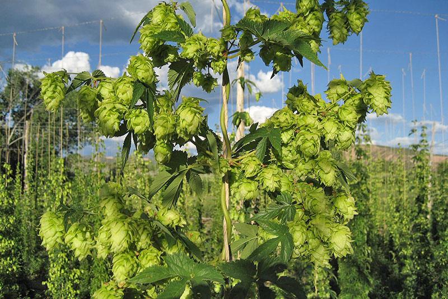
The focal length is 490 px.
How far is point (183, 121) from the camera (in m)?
0.578
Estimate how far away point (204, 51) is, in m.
0.610
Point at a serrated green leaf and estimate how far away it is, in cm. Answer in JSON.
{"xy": [152, 275], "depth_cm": 54.1}
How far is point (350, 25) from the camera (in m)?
0.719
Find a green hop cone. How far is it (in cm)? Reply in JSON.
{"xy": [377, 93], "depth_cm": 59.9}
